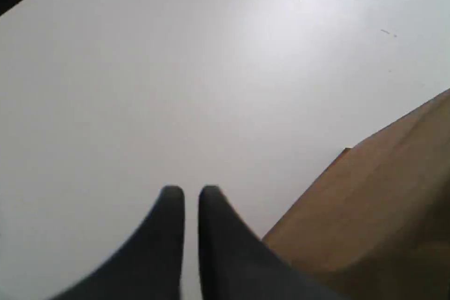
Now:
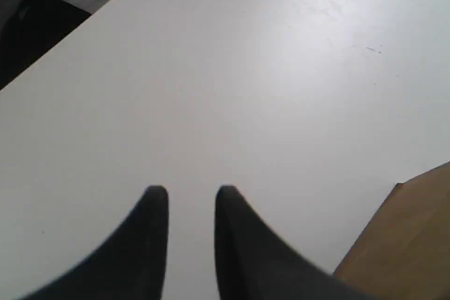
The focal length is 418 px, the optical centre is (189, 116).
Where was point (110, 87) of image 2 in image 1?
[87, 57]
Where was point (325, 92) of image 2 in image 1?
[336, 77]
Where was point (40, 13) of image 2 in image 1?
out of view
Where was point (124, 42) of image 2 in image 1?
[105, 4]
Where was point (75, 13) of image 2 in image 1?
out of view
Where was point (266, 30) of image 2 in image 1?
[272, 1]
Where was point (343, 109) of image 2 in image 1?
[356, 98]
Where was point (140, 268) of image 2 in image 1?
on the gripper
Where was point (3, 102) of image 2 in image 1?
out of view
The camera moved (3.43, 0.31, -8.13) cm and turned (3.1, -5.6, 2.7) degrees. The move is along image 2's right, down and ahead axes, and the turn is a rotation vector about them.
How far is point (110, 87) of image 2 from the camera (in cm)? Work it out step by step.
In image 1: (87, 57)
Lens distortion: small
With the camera's turn undone = (87, 57) rotated by (-3.1, 5.6, -2.7) degrees = (128, 85)
Disparity in x = 128 - 110 = 18 px
Pixels from centre = 128 - 189 = -61 px
Depth = (focal length * move right - pixels from centre * move ahead) / disparity = (418 * 3.43 - (-61) * (-8.13)) / 18 = (1433.74 - 495.93) / 18 = 937.81 / 18 = 52.1 cm
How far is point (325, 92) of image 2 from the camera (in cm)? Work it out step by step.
In image 1: (336, 77)
Lens distortion: small
With the camera's turn undone = (336, 77) rotated by (-3.1, 5.6, -2.7) degrees = (381, 91)
Disparity in x = 381 - 325 = 56 px
Pixels from centre = 381 - 189 = 192 px
Depth = (focal length * move right - pixels from centre * move ahead) / disparity = (418 * 3.43 - 192 * (-8.13)) / 56 = (1433.74 - (-1560.96)) / 56 = 2994.7 / 56 = 53.5 cm
